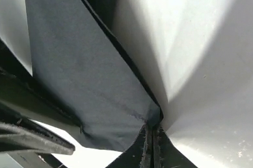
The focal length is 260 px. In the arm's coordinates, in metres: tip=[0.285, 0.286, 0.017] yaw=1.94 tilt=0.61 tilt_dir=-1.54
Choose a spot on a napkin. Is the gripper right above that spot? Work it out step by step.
Napkin: pixel (80, 73)
Spot straight below the gripper: (155, 126)
Error right in the image ≈ -0.047 m
Error up in the image ≈ 0.026 m
Image right, in the arm's axes = (cos(yaw), sin(yaw)) = (cos(1.94), sin(1.94)) = (-0.361, 0.933)
Image up, in the arm's axes = (-sin(yaw), cos(yaw)) = (-0.933, -0.361)
Move = error right × image right + error up × image up = -0.047 × (-0.361, 0.933) + 0.026 × (-0.933, -0.361) = (-0.007, -0.053) m
Goal = tip + move = (0.285, 0.286) + (-0.007, -0.053) = (0.278, 0.233) m
Distance to move = √((-0.007)² + (-0.053)²) = 0.053 m
Lined up (within 0.02 m)? 0.053 ≥ 0.02, so no
